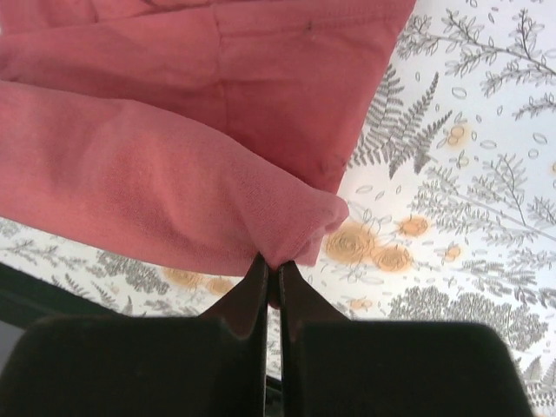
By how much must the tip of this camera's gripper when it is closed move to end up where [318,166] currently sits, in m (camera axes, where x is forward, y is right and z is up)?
(0.060, 0.026, 0.047)

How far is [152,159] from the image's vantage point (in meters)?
0.151

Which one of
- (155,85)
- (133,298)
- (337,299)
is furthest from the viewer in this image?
(133,298)

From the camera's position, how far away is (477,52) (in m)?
0.206

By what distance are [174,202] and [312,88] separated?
10.8 centimetres

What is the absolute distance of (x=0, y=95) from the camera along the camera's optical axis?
0.170 m

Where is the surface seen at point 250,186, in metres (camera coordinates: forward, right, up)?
(0.138, -0.011, 0.011)

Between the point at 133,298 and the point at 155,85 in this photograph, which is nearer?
the point at 155,85

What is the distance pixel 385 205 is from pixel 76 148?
8.51 inches

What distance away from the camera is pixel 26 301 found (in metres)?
0.415

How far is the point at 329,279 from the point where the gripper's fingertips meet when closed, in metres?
0.191

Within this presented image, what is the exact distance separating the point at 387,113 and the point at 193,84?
13.1cm

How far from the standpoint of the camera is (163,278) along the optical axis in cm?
35.8

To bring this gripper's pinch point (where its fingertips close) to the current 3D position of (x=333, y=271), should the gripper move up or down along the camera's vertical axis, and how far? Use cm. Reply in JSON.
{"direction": "down", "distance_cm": 3.6}

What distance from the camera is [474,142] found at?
237mm

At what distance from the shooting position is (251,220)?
13.3cm

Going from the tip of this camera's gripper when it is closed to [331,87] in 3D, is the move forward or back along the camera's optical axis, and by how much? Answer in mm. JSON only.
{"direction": "forward", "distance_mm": 46}

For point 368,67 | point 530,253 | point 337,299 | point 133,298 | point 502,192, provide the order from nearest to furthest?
point 368,67 → point 502,192 → point 530,253 → point 337,299 → point 133,298

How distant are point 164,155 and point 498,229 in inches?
10.33

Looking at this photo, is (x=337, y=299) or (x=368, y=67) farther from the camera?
(x=337, y=299)

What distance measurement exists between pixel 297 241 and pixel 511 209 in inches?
8.61

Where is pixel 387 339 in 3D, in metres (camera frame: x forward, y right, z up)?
(0.033, 0.011, -0.012)

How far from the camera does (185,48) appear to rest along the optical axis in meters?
0.209

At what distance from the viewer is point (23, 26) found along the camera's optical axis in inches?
8.53

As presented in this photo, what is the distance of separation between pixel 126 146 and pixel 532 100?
24.5 cm

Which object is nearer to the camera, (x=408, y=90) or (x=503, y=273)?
(x=408, y=90)

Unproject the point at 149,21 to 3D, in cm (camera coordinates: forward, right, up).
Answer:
(20.4, -7.8, 11.5)
